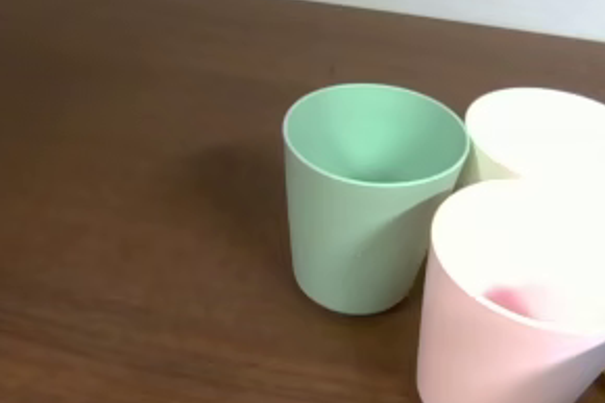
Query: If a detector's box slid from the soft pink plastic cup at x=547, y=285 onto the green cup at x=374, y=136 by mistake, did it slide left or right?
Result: Left
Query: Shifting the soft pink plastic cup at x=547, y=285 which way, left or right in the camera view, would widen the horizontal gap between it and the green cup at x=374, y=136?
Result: Right
